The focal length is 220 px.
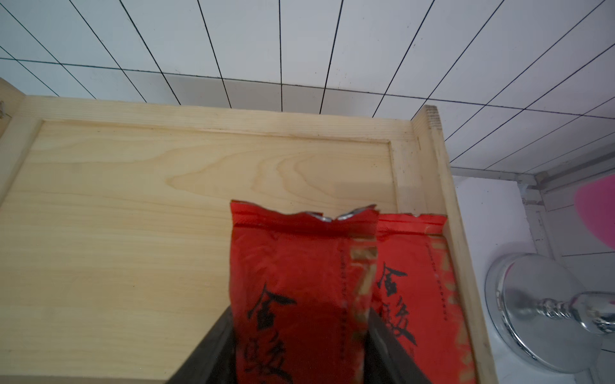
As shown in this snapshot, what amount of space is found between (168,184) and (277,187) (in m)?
0.072

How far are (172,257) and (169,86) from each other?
26.3 cm

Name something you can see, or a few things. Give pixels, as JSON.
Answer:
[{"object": "red tea bag", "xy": [292, 266]}]

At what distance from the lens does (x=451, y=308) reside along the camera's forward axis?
106mm

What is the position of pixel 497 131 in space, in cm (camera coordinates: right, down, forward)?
(29.8, -8.5, 32.1)

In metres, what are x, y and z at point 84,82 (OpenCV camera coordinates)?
(-0.304, -0.145, 0.303)

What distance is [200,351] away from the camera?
0.067 m

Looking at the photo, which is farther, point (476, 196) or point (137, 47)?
point (476, 196)

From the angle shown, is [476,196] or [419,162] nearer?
[419,162]

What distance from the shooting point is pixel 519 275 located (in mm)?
333

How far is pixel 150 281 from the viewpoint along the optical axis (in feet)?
0.410

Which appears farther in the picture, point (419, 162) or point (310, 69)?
point (310, 69)

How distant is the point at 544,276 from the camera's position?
330mm

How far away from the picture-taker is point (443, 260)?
0.382ft

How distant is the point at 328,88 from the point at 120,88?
296 mm

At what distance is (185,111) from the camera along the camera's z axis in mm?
159

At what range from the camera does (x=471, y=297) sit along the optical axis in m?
0.111

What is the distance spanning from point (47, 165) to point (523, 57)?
0.424 metres
